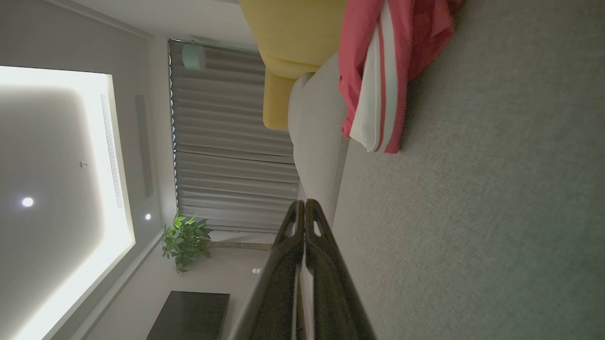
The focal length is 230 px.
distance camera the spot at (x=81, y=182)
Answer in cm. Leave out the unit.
220.2

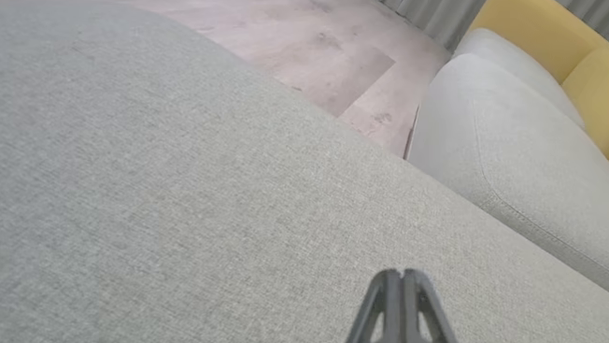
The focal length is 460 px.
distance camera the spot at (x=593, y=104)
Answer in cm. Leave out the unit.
186.6

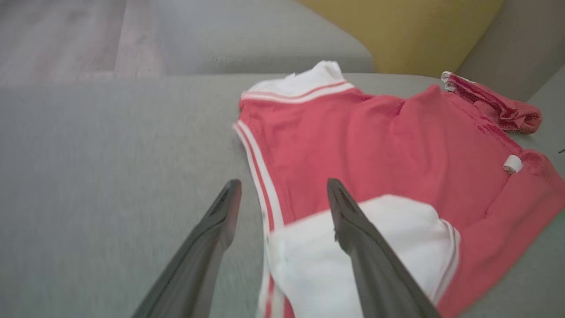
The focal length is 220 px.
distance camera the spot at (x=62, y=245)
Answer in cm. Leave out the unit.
12.3

